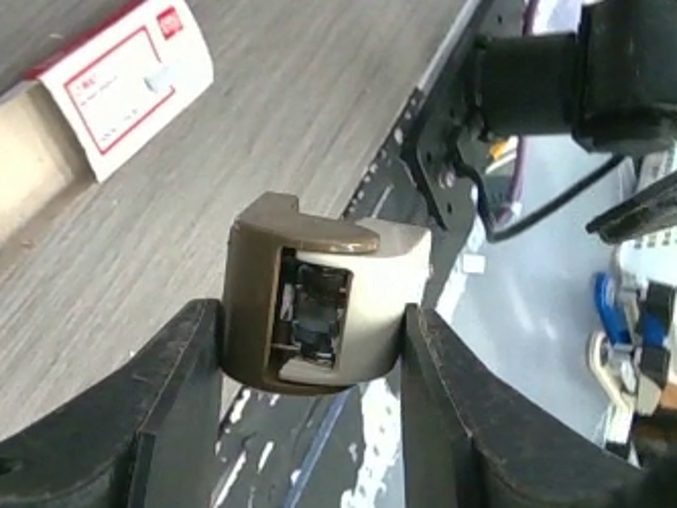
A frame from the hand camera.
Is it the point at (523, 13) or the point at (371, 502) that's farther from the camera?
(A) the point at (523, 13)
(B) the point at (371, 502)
(A)
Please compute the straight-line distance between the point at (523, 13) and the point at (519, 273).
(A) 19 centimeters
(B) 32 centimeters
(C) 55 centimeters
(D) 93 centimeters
(A)
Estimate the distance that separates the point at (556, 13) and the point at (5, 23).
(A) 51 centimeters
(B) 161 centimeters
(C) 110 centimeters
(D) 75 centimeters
(A)
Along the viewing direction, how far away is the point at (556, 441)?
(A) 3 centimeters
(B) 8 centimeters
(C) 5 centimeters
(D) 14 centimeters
(B)
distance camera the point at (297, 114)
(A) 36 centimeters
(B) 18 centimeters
(A)
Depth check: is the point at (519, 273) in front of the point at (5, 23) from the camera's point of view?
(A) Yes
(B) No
(B)
